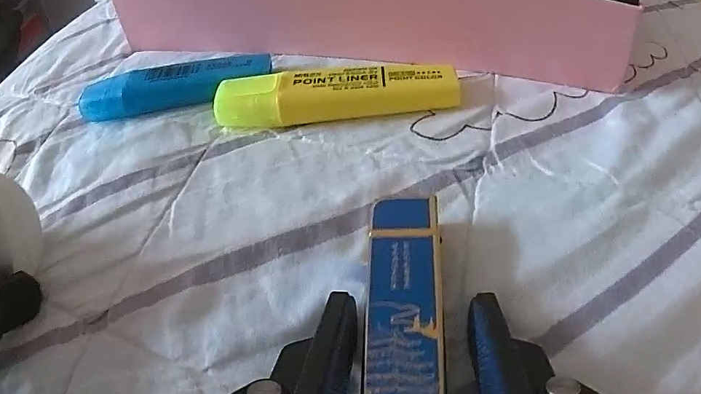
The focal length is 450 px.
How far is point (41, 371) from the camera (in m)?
0.100
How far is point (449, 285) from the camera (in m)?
0.126
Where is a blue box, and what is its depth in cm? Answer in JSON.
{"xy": [403, 371], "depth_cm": 10.0}
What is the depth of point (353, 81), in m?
0.173
